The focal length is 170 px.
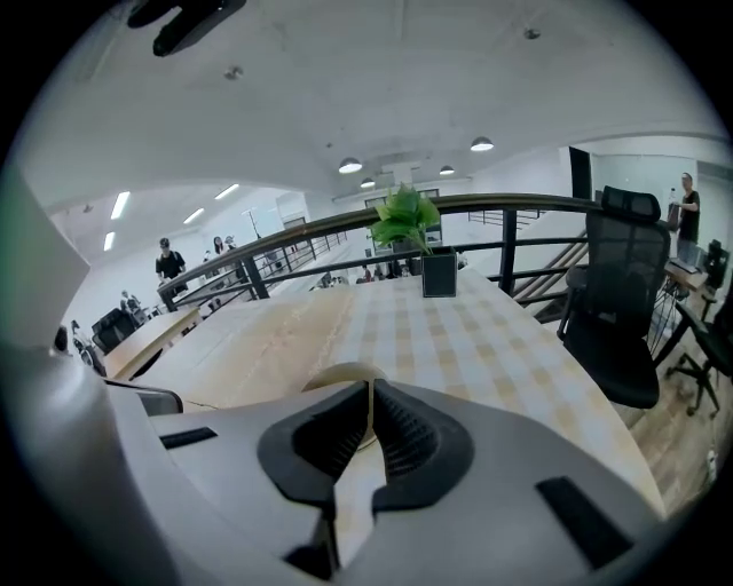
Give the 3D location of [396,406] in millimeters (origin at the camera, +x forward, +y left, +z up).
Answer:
(82, -13, -60)

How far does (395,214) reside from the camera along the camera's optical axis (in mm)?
342

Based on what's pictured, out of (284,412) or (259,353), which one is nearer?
(284,412)

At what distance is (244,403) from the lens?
0.776 ft

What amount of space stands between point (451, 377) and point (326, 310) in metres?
0.377

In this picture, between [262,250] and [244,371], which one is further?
[262,250]

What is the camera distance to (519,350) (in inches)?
9.39

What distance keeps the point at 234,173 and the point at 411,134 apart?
4148 mm

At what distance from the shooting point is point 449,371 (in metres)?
0.245

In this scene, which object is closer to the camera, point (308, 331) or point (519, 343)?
point (519, 343)

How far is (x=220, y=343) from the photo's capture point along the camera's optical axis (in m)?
0.429

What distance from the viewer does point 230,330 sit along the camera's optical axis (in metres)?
0.497

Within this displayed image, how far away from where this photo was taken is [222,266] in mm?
885

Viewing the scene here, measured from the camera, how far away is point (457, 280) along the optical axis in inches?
20.42

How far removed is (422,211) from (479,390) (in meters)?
0.335

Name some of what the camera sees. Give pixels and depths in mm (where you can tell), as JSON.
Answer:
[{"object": "office chair", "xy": [623, 303]}, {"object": "bowl", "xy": [326, 378]}, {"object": "potted plant", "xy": [440, 276], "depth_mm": 420}, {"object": "railing", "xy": [285, 235], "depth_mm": 770}]

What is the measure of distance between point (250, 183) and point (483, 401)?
13.006 ft

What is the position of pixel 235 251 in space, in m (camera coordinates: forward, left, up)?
(0.836, 0.796, 0.249)
